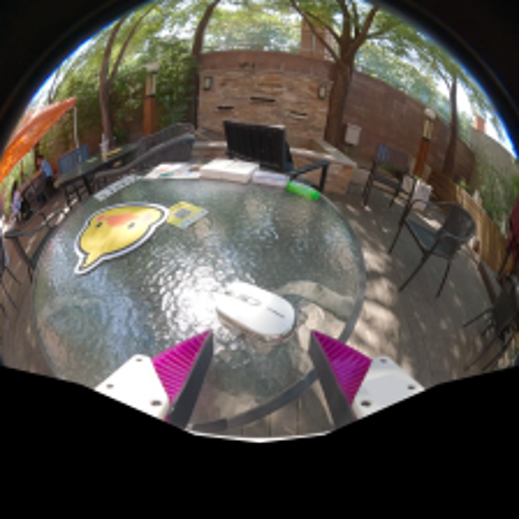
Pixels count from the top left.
- Towing the mouse and the dark laptop away from the lens together, is the mouse the trailing one?
= yes
- If pixel rows were numbered from the bottom of the photo upward, which of the mouse or the dark laptop would sit on a lower-numbered row?
= the mouse
